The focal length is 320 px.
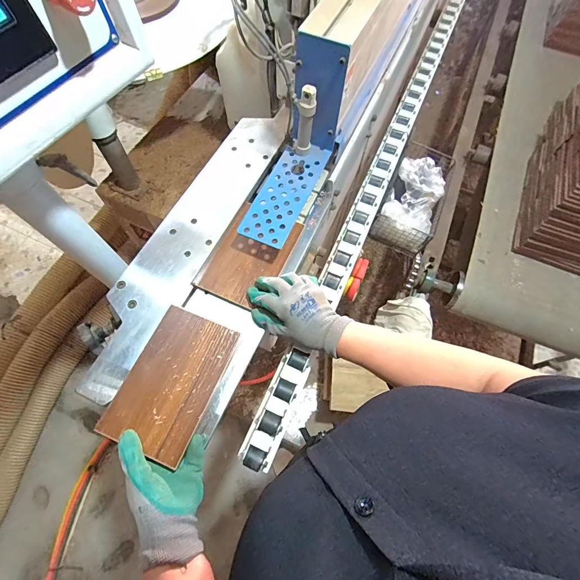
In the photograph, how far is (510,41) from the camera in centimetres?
113.6

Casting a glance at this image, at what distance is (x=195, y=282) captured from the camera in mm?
526

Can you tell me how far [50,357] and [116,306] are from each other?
116.1 centimetres

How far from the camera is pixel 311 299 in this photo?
0.466 m

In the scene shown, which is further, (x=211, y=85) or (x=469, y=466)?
(x=211, y=85)

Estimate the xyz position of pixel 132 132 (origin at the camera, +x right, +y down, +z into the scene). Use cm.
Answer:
(-95.0, -95.3, 193.7)

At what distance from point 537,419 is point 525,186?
0.954 metres

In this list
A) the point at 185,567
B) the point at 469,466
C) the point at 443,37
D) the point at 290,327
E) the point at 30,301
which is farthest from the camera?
the point at 30,301

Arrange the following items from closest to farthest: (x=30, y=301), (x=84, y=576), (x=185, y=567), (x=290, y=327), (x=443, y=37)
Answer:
(x=185, y=567)
(x=290, y=327)
(x=443, y=37)
(x=84, y=576)
(x=30, y=301)

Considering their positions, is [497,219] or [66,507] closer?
[497,219]

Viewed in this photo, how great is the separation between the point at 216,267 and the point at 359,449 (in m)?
0.381

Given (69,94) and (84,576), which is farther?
(84,576)

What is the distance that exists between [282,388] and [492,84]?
1260 millimetres

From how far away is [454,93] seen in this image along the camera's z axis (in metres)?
1.802

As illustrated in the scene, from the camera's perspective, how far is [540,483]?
17.9 centimetres

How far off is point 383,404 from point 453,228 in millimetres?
1399

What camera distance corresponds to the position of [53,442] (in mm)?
1341

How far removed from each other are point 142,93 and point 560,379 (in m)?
2.253

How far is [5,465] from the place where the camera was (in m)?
1.248

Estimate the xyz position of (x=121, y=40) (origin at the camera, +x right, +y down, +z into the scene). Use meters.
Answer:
(-0.192, -0.284, 0.364)

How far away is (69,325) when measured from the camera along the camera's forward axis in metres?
1.444

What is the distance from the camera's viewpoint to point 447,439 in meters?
0.220

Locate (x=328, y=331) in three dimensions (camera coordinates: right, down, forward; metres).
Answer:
(0.055, 0.058, 0.453)
